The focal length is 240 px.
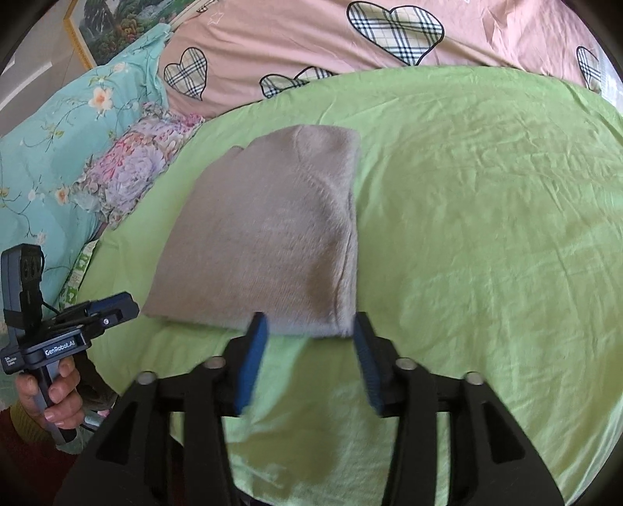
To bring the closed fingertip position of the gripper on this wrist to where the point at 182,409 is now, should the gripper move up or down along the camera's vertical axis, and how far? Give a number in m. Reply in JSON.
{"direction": "down", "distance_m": 0.018}

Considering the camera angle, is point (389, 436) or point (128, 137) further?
point (128, 137)

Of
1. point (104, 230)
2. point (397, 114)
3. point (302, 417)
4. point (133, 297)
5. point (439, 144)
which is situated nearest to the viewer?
point (302, 417)

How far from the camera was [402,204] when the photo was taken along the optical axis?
0.226m

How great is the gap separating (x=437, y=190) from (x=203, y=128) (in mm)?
681

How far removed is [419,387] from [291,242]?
154 millimetres

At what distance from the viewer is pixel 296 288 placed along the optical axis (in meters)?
0.182

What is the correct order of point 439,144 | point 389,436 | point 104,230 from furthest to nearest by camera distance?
point 104,230 → point 439,144 → point 389,436

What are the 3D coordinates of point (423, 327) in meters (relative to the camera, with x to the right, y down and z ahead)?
(0.074, 0.046, 0.140)

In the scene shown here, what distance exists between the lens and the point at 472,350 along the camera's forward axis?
0.368 ft

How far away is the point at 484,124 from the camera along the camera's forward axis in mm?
239

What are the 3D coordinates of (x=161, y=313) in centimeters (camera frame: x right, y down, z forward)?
(-15.4, 5.9, 21.1)

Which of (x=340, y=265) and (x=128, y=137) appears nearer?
(x=340, y=265)

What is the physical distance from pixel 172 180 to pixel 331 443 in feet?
1.994

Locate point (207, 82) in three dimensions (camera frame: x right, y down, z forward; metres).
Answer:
(-0.294, -0.502, 0.512)

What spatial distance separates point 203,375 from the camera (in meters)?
0.069

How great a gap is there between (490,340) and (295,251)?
6.26 inches

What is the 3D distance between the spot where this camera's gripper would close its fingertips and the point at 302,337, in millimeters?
64

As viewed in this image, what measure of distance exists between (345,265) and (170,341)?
0.202 m

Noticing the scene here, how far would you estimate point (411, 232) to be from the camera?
19.6 centimetres

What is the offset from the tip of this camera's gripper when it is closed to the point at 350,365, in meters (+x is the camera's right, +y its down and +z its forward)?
(0.027, 0.038, 0.021)

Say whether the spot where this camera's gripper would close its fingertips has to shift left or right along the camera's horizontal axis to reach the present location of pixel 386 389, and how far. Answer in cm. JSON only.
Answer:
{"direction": "right", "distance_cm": 2.4}

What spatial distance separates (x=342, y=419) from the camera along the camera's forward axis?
0.125 meters

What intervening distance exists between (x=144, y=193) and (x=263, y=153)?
481 mm

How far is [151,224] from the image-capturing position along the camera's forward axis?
41.8 cm

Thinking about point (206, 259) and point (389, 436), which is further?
point (206, 259)

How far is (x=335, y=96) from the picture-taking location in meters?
0.415
